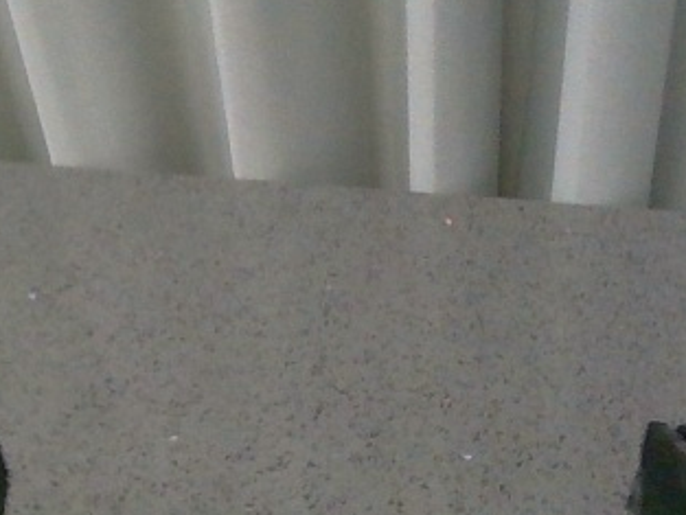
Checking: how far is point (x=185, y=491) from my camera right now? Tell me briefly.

In camera coordinates, point (x=185, y=491) has a depth of 354 mm.

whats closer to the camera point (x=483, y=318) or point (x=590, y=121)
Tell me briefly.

In the depth comparison of point (x=483, y=318) and point (x=590, y=121), the closer one is point (x=483, y=318).

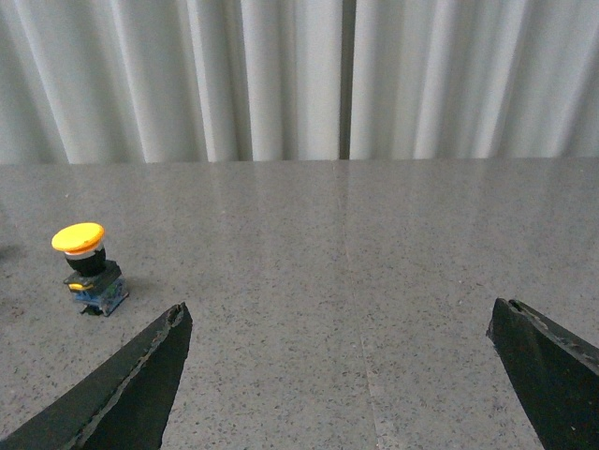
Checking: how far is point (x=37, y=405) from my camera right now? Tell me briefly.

In camera coordinates, point (x=37, y=405) has a depth of 254 mm.

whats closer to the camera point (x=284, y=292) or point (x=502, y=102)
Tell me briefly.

In the depth comparison of point (x=284, y=292) and point (x=502, y=102), the closer one is point (x=284, y=292).

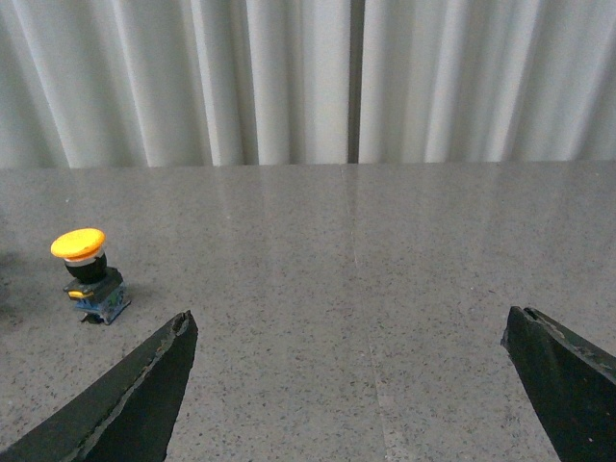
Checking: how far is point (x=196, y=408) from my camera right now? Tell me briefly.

In camera coordinates, point (x=196, y=408) has a depth of 258 mm.

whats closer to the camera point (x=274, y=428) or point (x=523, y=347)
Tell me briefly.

In the depth comparison of point (x=274, y=428) and point (x=523, y=347), the closer one is point (x=523, y=347).

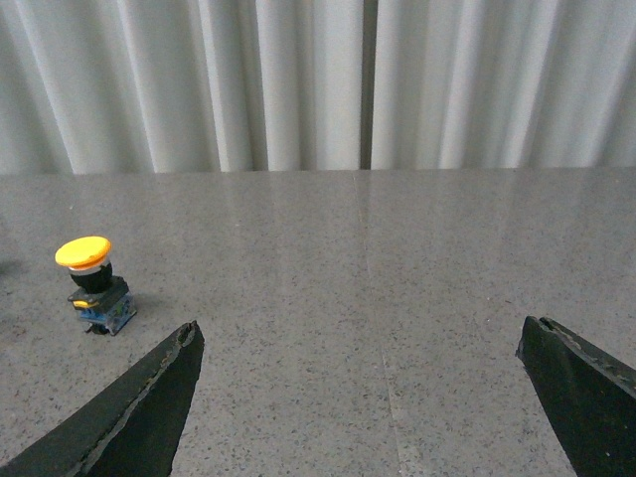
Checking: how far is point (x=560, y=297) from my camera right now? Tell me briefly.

In camera coordinates, point (x=560, y=297) has a depth of 370 mm.

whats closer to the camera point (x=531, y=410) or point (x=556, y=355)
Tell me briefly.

In the depth comparison of point (x=531, y=410) and point (x=556, y=355), the closer one is point (x=556, y=355).

